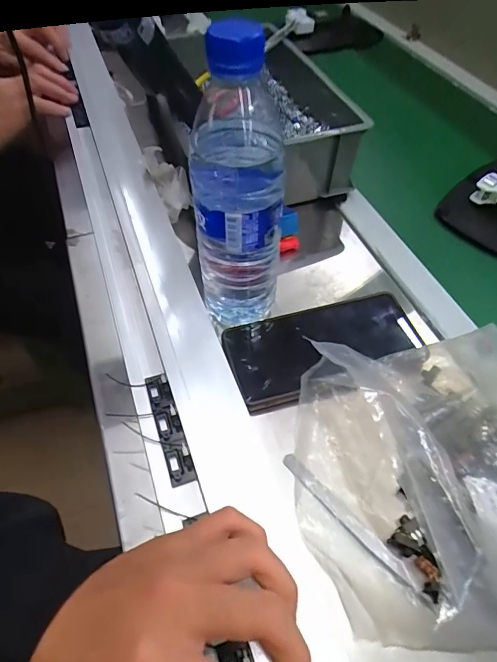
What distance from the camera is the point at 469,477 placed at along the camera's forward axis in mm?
258

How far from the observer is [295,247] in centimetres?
46.6

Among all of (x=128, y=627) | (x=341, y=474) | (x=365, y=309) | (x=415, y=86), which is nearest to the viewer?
(x=128, y=627)

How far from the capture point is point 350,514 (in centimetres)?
29.3

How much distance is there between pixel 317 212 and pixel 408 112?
27.0cm

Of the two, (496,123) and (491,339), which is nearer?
(491,339)

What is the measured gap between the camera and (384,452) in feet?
1.030

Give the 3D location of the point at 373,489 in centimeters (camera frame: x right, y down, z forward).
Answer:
(8.8, 11.2, 30.1)

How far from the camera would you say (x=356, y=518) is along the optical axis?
290 mm

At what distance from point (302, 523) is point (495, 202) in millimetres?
416

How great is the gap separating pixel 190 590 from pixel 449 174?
0.708 m

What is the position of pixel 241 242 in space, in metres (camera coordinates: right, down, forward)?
(-0.005, -0.064, 0.306)

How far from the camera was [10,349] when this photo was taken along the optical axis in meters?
1.289

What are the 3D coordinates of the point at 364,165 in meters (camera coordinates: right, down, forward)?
(0.183, -0.260, 0.671)

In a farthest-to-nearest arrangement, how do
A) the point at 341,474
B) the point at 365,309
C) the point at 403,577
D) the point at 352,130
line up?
the point at 352,130 → the point at 365,309 → the point at 341,474 → the point at 403,577

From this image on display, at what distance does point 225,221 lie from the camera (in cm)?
29.3

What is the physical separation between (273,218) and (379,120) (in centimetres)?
43.9

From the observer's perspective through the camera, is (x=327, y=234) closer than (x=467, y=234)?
No

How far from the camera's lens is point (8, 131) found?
594 mm

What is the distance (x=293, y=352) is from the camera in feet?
1.339

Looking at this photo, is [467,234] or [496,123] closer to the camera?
[467,234]

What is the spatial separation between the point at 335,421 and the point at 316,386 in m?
0.032

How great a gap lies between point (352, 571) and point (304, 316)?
0.203 metres
